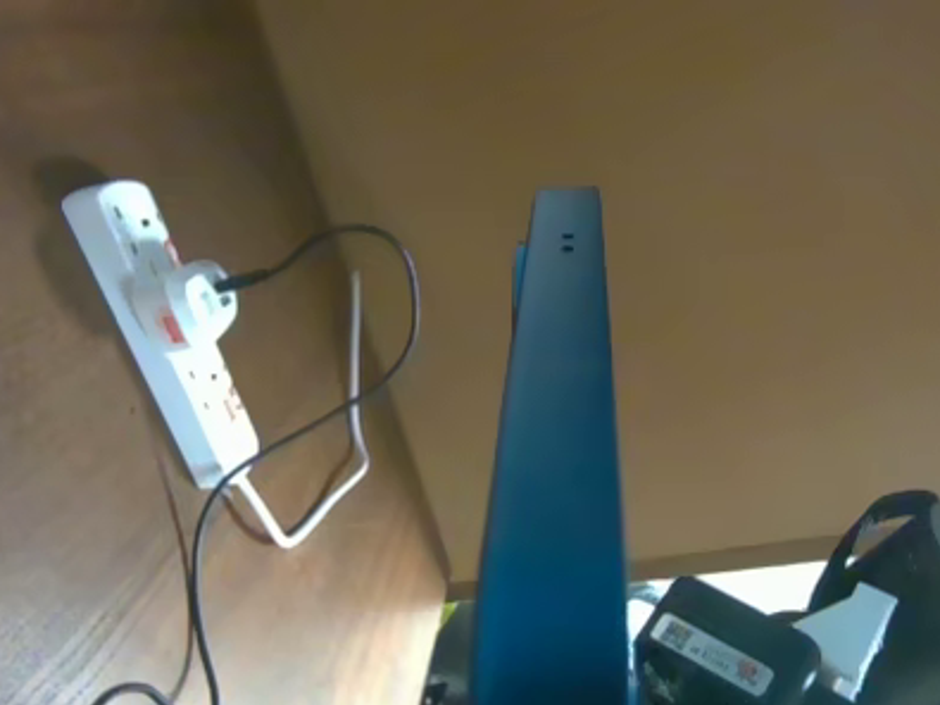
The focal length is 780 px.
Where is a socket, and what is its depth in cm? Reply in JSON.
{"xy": [174, 317], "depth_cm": 46.2}
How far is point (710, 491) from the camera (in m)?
1.002
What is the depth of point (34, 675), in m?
0.376
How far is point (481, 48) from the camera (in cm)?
77.4
